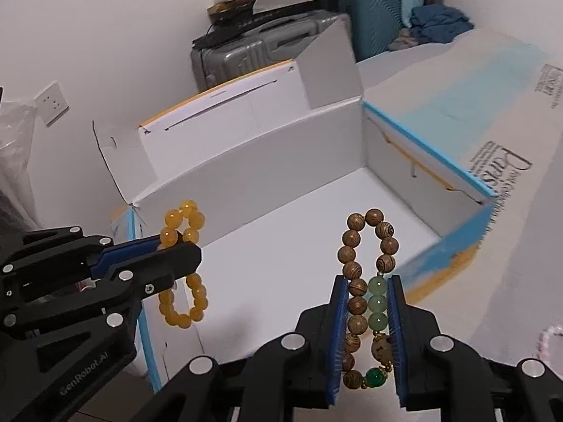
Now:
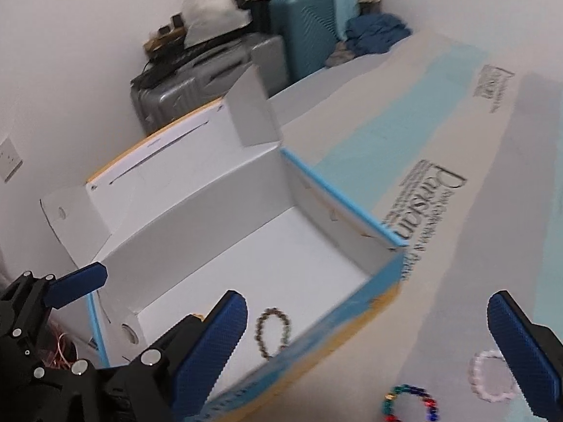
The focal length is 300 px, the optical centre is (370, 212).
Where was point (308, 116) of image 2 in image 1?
[376, 90]
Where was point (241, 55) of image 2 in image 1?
[309, 26]
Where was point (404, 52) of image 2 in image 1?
[467, 43]
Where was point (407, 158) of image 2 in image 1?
[475, 138]
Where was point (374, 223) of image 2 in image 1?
[464, 173]
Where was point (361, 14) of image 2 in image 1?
[426, 4]
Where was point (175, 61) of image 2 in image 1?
[242, 25]
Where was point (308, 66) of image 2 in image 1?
[373, 47]
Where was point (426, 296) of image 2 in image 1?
[497, 266]
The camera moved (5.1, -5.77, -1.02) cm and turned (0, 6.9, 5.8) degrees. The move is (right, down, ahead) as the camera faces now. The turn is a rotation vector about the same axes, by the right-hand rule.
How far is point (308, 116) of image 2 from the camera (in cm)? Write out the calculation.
Match in image 1: (376, 90)
Lens distortion: too large to triangulate
Depth by eye ~ 68.5 cm
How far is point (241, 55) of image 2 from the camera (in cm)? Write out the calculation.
Match in image 1: (309, 26)
Lens distortion: too large to triangulate
Depth by eye ~ 68.3 cm
